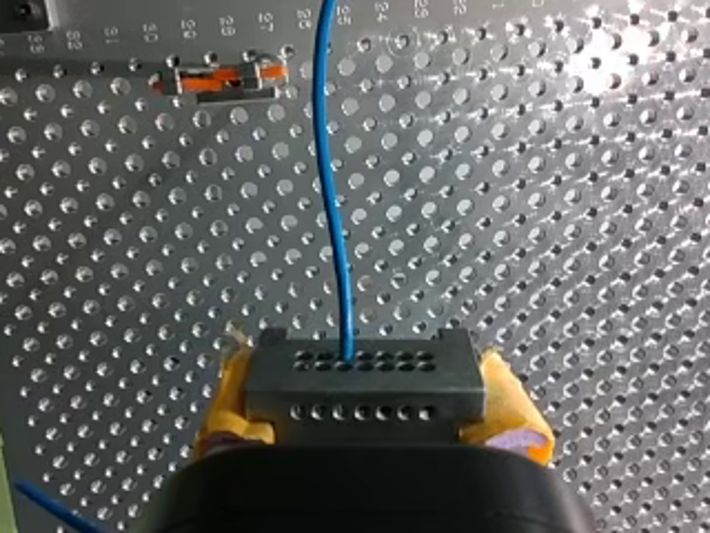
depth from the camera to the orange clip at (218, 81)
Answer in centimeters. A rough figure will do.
Roughly 20 centimeters
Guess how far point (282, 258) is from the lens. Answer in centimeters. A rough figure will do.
Roughly 38 centimeters
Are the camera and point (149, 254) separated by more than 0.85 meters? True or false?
False
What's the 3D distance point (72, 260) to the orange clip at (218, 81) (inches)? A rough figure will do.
Roughly 9 inches
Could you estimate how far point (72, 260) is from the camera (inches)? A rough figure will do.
Roughly 15 inches
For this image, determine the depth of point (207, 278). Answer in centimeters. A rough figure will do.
Roughly 39 centimeters
